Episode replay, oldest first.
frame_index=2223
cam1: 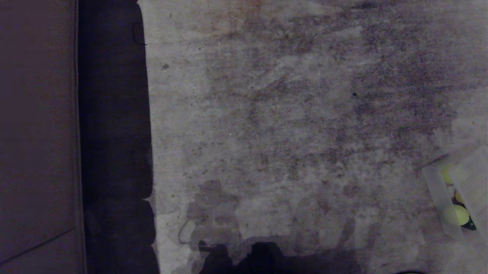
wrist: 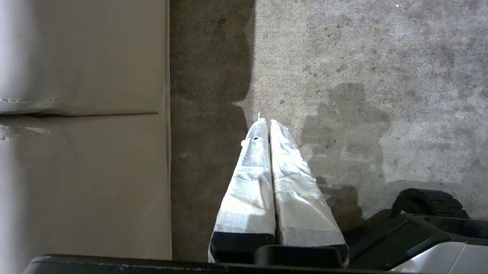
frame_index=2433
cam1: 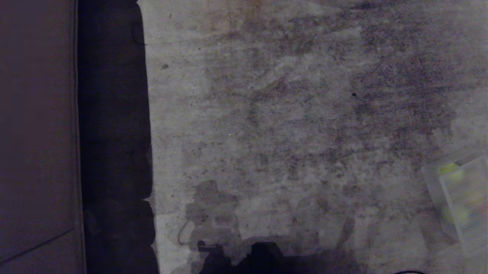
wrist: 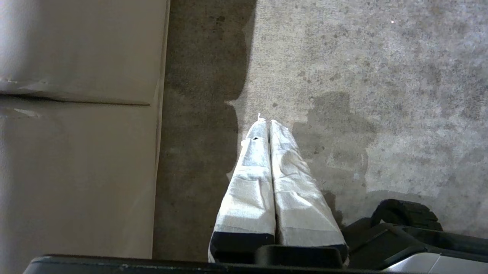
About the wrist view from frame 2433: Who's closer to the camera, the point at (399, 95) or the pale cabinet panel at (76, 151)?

From the camera's viewpoint, the closer of the point at (399, 95) and the pale cabinet panel at (76, 151) is the pale cabinet panel at (76, 151).

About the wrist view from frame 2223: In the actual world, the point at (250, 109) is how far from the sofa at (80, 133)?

The straight-line distance between the point at (250, 109) and the sofa at (80, 133) is 37.4 cm.

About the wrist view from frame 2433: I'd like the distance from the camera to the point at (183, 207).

The scene depth at the point at (183, 207) is 55.5 cm.

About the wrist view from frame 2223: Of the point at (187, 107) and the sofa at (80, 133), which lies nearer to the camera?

Between the sofa at (80, 133) and the point at (187, 107), the nearer to the camera turns out to be the sofa at (80, 133).

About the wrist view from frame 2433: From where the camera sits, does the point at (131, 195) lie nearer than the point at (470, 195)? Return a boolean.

true

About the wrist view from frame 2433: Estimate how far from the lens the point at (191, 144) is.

In camera coordinates, the point at (191, 144) has a depth of 53.7 cm.

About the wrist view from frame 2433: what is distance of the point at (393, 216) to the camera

Seen from the camera, the point at (393, 216) lies at a depth of 50.2 cm.

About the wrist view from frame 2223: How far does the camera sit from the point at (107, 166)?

The point at (107, 166) lies at roughly 22.0 cm from the camera.

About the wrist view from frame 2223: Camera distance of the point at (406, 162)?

The scene depth at the point at (406, 162) is 52.5 cm.

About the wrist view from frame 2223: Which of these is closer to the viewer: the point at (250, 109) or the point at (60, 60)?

Comparing the point at (250, 109) with the point at (60, 60), the nearer to the camera is the point at (60, 60).

